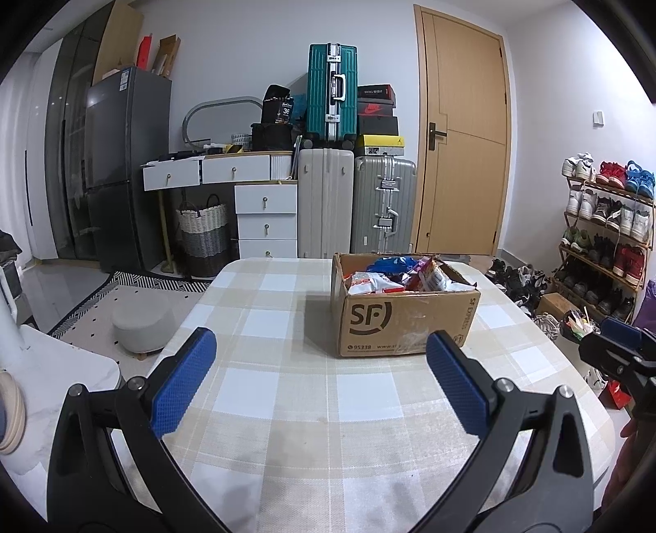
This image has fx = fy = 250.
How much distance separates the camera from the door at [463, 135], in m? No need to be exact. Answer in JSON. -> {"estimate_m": 2.0}
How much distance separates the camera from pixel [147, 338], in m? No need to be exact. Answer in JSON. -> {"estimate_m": 0.8}
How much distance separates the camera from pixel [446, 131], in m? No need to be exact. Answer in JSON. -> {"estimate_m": 1.9}
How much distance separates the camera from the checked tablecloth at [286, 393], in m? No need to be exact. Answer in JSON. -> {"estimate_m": 0.3}
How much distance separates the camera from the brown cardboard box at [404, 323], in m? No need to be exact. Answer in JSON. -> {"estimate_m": 0.3}
